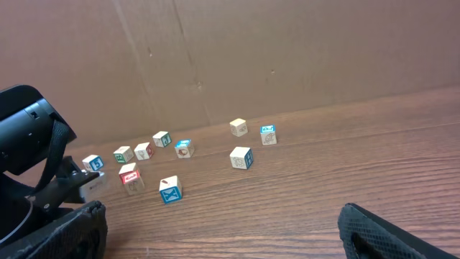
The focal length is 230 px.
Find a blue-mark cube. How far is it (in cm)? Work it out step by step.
Position in the image: (169, 183)
Endpoints: (166, 178), (174, 201)
Apparent size = √((174 − 166)² + (201 − 178)²) = 24 px
True size ≈ 4.2 cm
Distance from the camera = focal length × true size ÷ apparent size = 230 × 4.2 ÷ 24 = 40.2 cm
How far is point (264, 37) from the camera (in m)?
0.541
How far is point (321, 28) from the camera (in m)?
0.518
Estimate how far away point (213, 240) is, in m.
0.310
